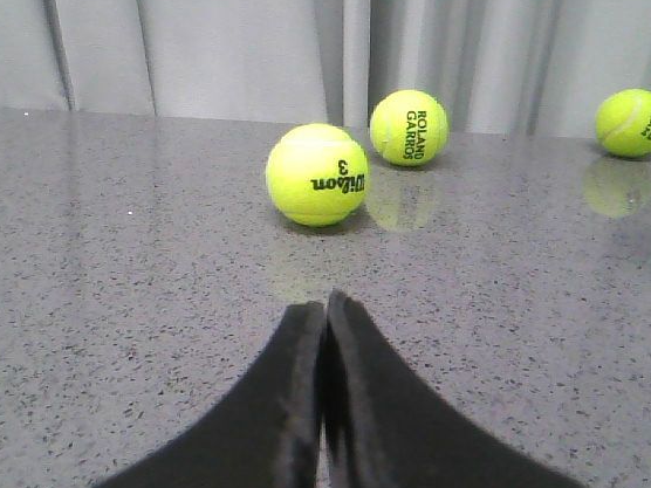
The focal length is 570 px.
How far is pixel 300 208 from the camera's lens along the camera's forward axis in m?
0.36

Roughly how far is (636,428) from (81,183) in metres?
0.40

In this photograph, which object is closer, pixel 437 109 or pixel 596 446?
pixel 596 446

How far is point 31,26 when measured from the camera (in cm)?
60.9

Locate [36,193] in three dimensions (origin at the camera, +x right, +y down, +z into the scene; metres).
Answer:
(-0.215, -0.038, 0.428)

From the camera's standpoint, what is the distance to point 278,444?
6.9 cm

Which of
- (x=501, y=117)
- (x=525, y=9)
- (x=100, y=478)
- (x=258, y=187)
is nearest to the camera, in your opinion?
(x=100, y=478)

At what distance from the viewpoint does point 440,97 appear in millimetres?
643

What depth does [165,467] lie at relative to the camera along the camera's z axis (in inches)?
2.49

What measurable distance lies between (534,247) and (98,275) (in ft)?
0.87

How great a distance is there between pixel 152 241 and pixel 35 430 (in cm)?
15.9

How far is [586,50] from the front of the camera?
1.976 feet

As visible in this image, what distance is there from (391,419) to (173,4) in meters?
0.61

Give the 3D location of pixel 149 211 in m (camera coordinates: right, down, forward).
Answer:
(-0.124, -0.023, 0.405)

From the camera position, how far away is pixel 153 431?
8.66 inches

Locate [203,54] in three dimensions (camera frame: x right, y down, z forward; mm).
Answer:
(-134, -207, 618)

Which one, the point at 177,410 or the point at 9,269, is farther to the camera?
the point at 9,269

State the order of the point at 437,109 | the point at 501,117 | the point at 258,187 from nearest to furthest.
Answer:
the point at 258,187, the point at 437,109, the point at 501,117

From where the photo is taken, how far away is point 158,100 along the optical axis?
64.7 cm

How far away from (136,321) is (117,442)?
0.08 metres

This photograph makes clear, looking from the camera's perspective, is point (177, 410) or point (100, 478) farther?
point (177, 410)

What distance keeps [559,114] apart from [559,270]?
0.36 meters

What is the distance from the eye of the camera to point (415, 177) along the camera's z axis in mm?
492
